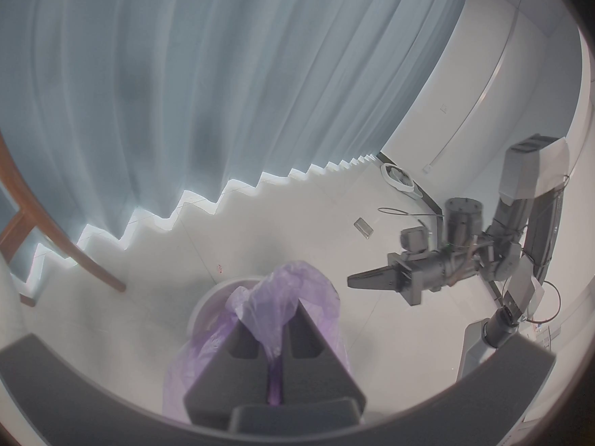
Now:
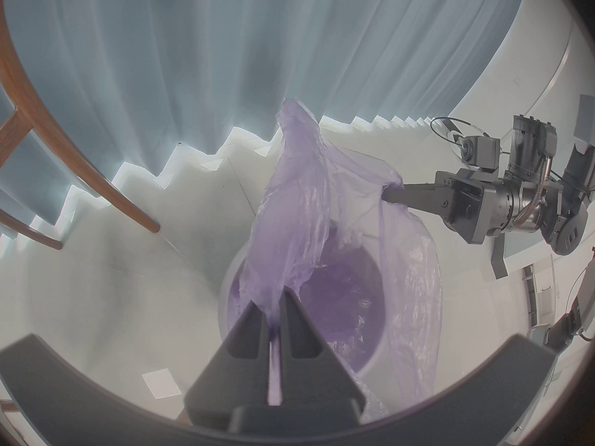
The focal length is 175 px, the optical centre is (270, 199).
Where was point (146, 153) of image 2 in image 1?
[110, 220]
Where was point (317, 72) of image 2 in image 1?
[254, 141]
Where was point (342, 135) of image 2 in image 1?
[281, 187]
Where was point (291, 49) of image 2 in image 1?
[229, 131]
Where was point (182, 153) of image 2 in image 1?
[140, 216]
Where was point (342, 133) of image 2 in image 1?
[281, 184]
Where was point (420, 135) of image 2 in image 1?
[353, 175]
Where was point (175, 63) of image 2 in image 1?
[133, 145]
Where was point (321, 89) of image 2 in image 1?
[258, 154]
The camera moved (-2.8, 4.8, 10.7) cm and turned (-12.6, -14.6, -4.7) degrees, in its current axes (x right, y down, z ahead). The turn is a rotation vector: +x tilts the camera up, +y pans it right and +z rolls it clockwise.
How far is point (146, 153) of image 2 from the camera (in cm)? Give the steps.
In image 1: (110, 220)
Lens distortion: too large to triangulate
Depth by eye: about 37.6 cm
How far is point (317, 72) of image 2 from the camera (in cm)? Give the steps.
In image 1: (254, 141)
Lens distortion: too large to triangulate
Depth by eye: about 47.0 cm
